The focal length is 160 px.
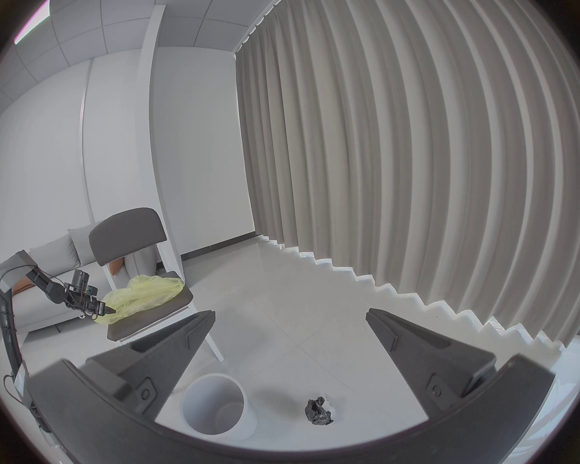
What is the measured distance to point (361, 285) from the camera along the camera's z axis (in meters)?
1.170

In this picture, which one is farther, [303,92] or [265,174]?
[265,174]

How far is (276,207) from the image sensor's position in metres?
1.915

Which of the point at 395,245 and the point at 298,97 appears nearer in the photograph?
the point at 395,245

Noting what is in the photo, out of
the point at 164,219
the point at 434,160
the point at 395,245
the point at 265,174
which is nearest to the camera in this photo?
the point at 434,160

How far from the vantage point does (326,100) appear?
1.001 meters

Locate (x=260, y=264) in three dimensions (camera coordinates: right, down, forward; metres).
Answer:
(-0.301, 0.341, 1.682)

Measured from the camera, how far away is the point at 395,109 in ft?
2.304

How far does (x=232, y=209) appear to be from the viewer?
7.391ft

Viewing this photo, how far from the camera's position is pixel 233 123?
2022mm

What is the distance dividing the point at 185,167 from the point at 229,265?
1333 mm

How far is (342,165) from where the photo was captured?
1.137 m

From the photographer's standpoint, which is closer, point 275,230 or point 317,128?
point 317,128

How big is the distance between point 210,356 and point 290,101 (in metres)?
2.003

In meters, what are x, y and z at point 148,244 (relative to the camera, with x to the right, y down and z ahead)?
(-0.727, 0.066, 0.683)

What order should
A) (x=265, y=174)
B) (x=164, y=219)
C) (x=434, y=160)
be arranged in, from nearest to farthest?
1. (x=434, y=160)
2. (x=164, y=219)
3. (x=265, y=174)

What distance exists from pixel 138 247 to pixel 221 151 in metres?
1.800

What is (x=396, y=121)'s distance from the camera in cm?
73.1

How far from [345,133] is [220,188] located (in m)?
1.704

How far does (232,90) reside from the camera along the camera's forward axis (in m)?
1.893

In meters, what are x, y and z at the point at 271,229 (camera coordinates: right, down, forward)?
(-0.245, -0.027, 2.165)

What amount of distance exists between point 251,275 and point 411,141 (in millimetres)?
1565

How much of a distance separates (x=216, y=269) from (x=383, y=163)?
69.38 inches
